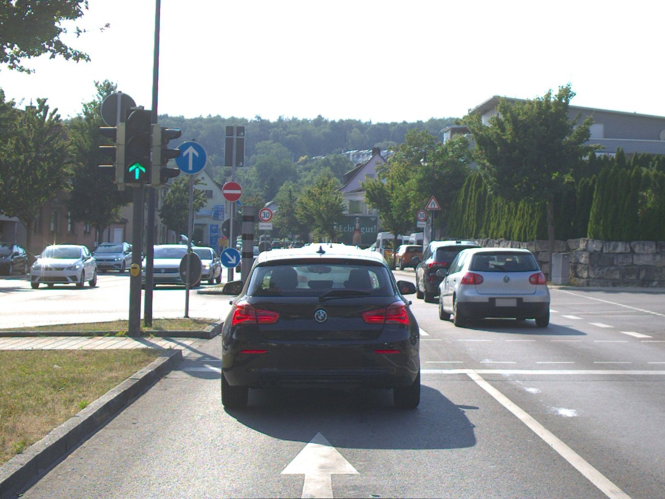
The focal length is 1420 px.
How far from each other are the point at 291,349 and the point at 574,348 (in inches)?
395

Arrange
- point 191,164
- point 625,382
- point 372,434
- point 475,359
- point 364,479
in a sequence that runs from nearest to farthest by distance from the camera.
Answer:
point 364,479
point 372,434
point 625,382
point 475,359
point 191,164

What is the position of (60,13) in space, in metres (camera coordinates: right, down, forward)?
(-2.02, -1.74, 10.53)

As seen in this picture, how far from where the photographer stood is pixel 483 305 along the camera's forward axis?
2531cm

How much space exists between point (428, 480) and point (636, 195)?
4342cm

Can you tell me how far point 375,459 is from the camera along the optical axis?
9984 millimetres

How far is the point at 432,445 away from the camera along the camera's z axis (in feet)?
35.2

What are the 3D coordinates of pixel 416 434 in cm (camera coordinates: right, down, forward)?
(67, 146, 1132)

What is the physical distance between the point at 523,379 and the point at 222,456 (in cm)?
668

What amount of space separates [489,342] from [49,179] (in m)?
50.3

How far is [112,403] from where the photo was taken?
12287mm

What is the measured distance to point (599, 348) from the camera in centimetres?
2093

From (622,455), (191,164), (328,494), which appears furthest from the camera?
(191,164)

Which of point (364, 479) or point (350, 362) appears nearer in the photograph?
point (364, 479)

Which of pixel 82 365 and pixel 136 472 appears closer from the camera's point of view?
pixel 136 472

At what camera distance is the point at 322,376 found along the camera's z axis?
11694 mm

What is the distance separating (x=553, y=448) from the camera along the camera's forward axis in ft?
34.5

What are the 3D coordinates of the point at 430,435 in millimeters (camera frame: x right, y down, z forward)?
(771, 1452, 11236)

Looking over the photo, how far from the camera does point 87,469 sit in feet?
31.0

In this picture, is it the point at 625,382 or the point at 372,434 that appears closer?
the point at 372,434

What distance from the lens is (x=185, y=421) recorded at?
1198 cm

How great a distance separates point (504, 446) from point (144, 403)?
4.03 meters

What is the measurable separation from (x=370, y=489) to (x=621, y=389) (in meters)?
6.70
